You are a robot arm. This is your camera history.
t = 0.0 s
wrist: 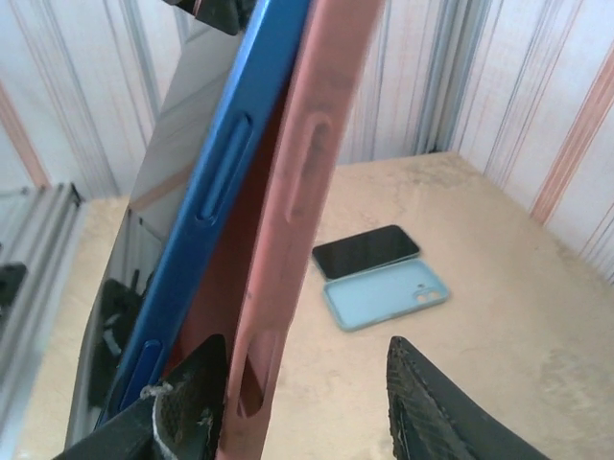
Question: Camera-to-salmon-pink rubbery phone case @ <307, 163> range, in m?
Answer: 0.061 m from the camera.

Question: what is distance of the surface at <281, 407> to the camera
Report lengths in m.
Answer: The surface at <281, 407> sits about 0.371 m away.

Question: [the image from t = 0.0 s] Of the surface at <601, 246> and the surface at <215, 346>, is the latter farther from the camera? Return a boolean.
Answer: False

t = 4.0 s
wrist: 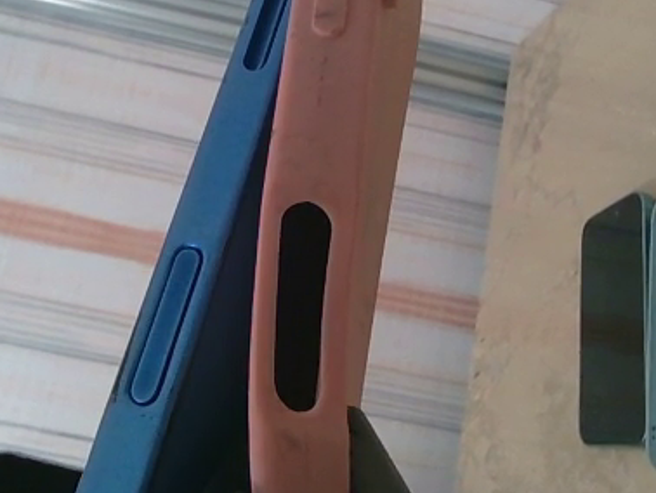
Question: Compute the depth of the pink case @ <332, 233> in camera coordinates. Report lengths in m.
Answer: It's about 0.071 m away.

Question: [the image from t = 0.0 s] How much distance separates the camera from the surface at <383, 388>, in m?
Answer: About 0.385 m from the camera.

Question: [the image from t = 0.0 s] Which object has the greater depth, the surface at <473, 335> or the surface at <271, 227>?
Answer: Looks like the surface at <473, 335>.

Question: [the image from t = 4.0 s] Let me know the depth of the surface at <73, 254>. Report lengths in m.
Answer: Looks like 0.678 m.

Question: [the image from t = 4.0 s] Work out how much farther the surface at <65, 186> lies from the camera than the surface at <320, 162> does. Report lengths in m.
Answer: Estimated 0.614 m.

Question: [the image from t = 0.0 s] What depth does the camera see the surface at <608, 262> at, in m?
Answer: Approximately 0.498 m.

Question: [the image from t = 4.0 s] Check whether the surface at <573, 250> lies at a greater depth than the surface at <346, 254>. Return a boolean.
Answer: True

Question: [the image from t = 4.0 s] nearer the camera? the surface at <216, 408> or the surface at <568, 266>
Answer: The surface at <216, 408> is the nearer one.

